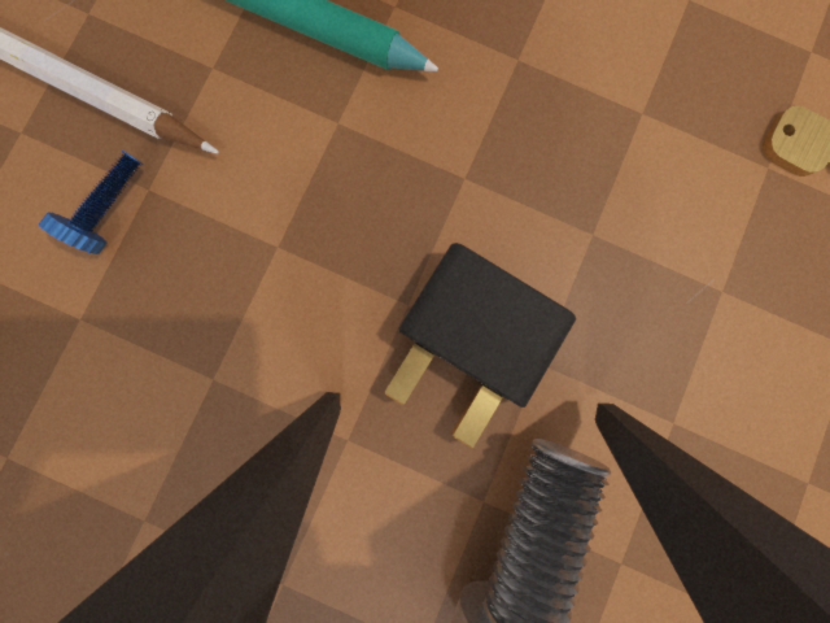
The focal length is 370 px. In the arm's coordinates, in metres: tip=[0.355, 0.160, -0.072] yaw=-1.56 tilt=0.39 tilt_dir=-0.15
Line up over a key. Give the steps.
Key: pixel (799, 142)
Spot straight below the gripper: (463, 402)
Error right in the picture ~ 0.104 m
Error up in the picture ~ 0.084 m
Picture right, in the arm's axes = (cos(yaw), sin(yaw)) = (cos(-1.56), sin(-1.56)) = (0.011, -1.000)
Picture up, in the arm's axes = (-sin(yaw), cos(yaw)) = (1.000, 0.011)
Move = error right * picture right + error up * picture up = 0.104 * (0.011, -1.000) + 0.084 * (1.000, 0.011) = (0.085, -0.103) m
Target = tip + move = (0.355, 0.160) + (0.085, -0.103) = (0.440, 0.057) m
Distance to move = sqrt(0.085**2 + (-0.103)**2) = 0.134 m
Lined up before the move (within 0.02 m)? 0.134 >= 0.02, so no
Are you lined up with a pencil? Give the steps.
Pencil: pixel (96, 91)
Spot straight below the gripper: (463, 402)
Error right in the picture ~ -0.110 m
Error up in the picture ~ 0.086 m
Picture right, in the arm's axes = (cos(yaw), sin(yaw)) = (cos(-1.56), sin(-1.56)) = (0.011, -1.000)
Picture up, in the arm's axes = (-sin(yaw), cos(yaw)) = (1.000, 0.011)
Move = error right * picture right + error up * picture up = -0.110 * (0.011, -1.000) + 0.086 * (1.000, 0.011) = (0.085, 0.111) m
Target = tip + move = (0.355, 0.160) + (0.085, 0.111) = (0.440, 0.271) m
Distance to move = sqrt(0.085**2 + 0.111**2) = 0.140 m
Lined up (within 0.02 m)? 0.140 >= 0.02, so no
